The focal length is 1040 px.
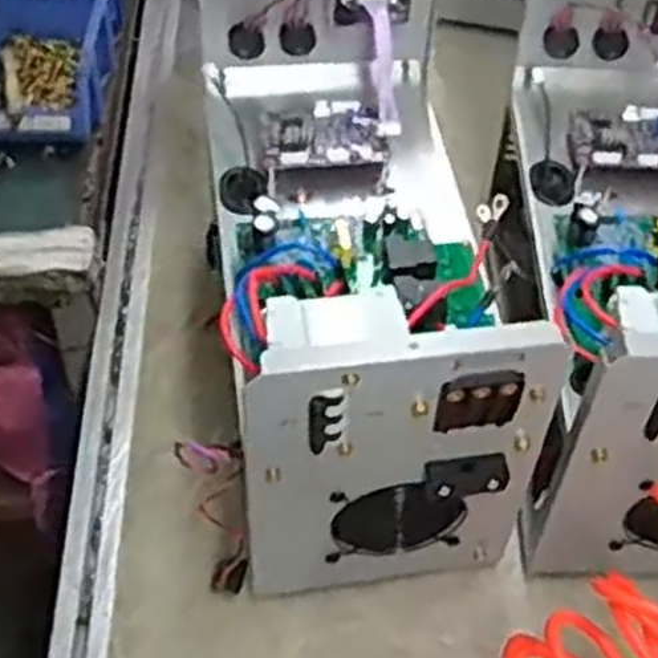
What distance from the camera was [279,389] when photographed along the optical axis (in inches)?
21.63

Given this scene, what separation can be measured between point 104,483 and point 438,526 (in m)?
0.272

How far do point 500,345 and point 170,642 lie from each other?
1.121 feet

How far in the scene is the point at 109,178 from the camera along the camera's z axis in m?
1.005

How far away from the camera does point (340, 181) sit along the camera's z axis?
0.771m

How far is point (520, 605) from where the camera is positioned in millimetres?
754

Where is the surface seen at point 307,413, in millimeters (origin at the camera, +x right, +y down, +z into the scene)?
(-11, 44, 564)

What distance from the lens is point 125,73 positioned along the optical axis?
3.644 ft

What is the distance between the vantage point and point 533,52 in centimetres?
82.2

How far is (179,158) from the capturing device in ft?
3.585

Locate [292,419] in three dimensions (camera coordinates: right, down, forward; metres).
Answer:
(-0.019, 0.048, 0.569)

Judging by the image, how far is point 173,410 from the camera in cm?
85.1

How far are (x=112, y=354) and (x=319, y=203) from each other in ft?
0.782

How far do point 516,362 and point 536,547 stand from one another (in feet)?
0.751

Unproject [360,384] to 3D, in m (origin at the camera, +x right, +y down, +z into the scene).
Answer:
(0.017, 0.028, 0.552)

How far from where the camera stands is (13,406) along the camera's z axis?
3.388ft
